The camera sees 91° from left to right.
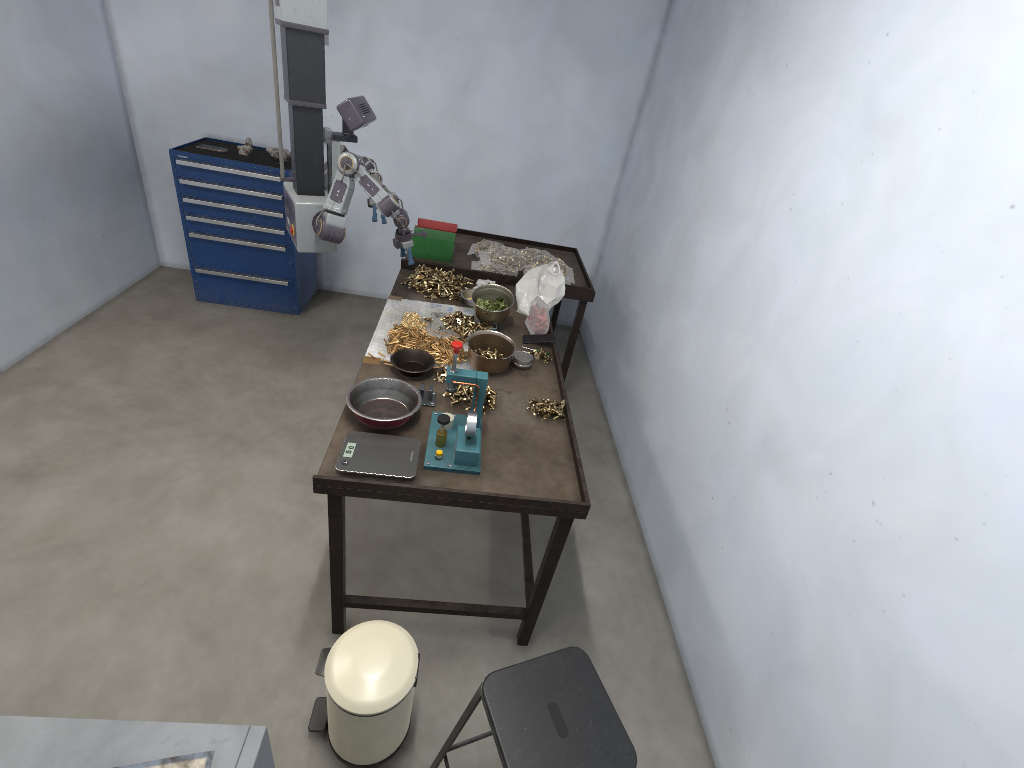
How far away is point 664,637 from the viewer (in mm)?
1984

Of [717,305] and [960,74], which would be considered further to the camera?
[717,305]

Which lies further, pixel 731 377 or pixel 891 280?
pixel 731 377

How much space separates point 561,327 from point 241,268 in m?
2.36

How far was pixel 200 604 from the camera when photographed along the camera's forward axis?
5.799 ft

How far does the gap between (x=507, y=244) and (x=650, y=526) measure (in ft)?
6.34

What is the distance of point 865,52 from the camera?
138.9cm

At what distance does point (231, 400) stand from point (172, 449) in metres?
0.42

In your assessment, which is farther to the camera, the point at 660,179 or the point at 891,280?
the point at 660,179

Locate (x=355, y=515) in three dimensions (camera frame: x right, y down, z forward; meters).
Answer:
(-0.688, 0.578, 2.201)

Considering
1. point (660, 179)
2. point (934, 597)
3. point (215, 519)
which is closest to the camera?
point (934, 597)

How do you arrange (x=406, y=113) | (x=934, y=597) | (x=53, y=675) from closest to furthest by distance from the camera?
(x=934, y=597), (x=53, y=675), (x=406, y=113)

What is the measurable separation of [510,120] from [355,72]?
1002 mm

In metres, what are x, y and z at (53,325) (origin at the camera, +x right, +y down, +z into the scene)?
(-2.587, -0.330, 2.824)

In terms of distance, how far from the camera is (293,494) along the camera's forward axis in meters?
2.23

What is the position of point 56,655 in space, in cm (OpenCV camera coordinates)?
(-142.1, 84.7, 156.1)

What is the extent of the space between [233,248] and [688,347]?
2.87 m

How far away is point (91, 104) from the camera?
9.480 ft

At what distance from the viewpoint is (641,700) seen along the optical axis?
1.77 m

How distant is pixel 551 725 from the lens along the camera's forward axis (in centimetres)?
105.4

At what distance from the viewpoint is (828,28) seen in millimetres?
1555

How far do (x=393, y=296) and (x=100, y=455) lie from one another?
1470 millimetres

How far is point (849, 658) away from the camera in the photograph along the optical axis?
1.19 meters
